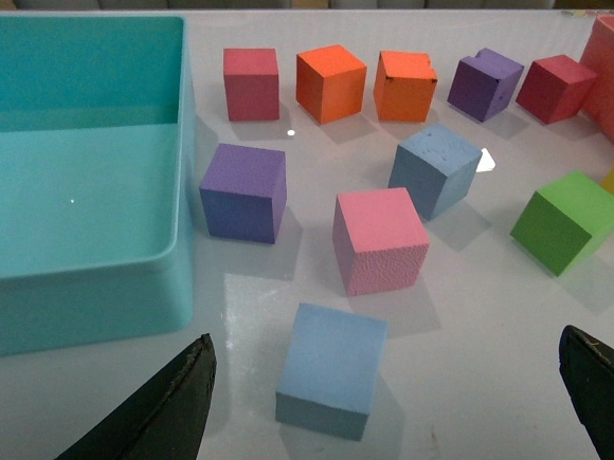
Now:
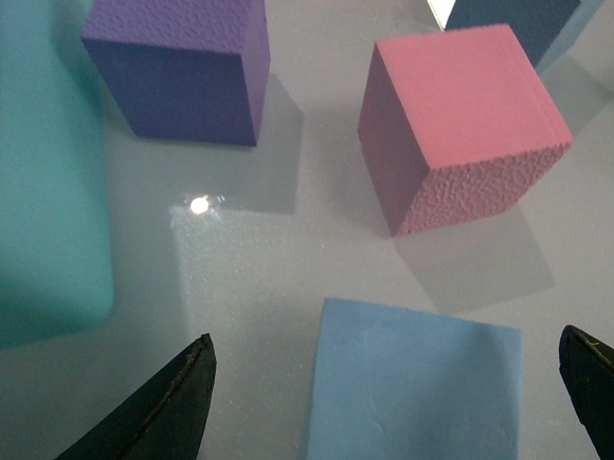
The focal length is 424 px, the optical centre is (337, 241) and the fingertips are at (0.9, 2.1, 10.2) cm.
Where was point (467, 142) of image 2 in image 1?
[375, 241]
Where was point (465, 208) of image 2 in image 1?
[384, 279]
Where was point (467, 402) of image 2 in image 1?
[357, 347]
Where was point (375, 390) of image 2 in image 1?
[317, 340]
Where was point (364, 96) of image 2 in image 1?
[333, 220]
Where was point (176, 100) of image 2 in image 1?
[236, 218]
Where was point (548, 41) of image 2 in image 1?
[437, 195]
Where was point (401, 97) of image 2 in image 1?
[346, 220]
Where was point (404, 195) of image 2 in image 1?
[348, 268]
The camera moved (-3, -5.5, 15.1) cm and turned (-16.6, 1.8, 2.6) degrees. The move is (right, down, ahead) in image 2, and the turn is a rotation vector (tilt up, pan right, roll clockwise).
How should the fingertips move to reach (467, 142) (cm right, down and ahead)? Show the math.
In image 1: (375, 241)
Lens distortion: small
With the camera's turn undone = (375, 241) rotated by (16.6, -1.8, -2.6) degrees = (360, 113)
Parallax in x = 360 - 467 = -107 px
Pixels from centre = 360 - 337 = 23 px
Depth = (focal length * move right - pixels from centre * move ahead) / parallax = (424 * (-3) - 23 * 15.1) / (-107) = (-1272 - 347.3) / (-107) = -1619.3 / (-107) = 15.1 cm
Right of the camera = (x - centre x) * depth / focal length = (467 - 337) * 15.1 / 424 = 4.6 cm
Down from the camera = (y - centre y) * depth / focal length = (142 - 241) * 15.1 / 424 = -3.5 cm
From the fingertips = (right, down, depth) - fingertips = (4.6, -3.5, 15.1) - (0.9, 2.1, 10.2) = (3.7, -5.6, 4.9) cm
Is that point where the fingertips would close? no
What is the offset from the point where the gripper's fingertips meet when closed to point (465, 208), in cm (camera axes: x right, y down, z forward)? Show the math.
In image 1: (384, 279)
Lens distortion: small
With the camera's turn undone = (384, 279) rotated by (16.6, -1.8, -2.6) degrees = (370, 153)
Parallax in x = 370 - 465 = -95 px
Pixels from centre = 370 - 337 = 33 px
Depth = (focal length * move right - pixels from centre * move ahead) / parallax = (424 * (-3) - 33 * 15.1) / (-95) = (-1272 - 498.3) / (-95) = -1770.3 / (-95) = 18.6 cm
Right of the camera = (x - centre x) * depth / focal length = (465 - 337) * 18.6 / 424 = 5.6 cm
Down from the camera = (y - centre y) * depth / focal length = (208 - 241) * 18.6 / 424 = -1.4 cm
From the fingertips = (right, down, depth) - fingertips = (5.6, -1.4, 18.6) - (0.9, 2.1, 10.2) = (4.7, -3.5, 8.4) cm
Is that point where the fingertips would close? no
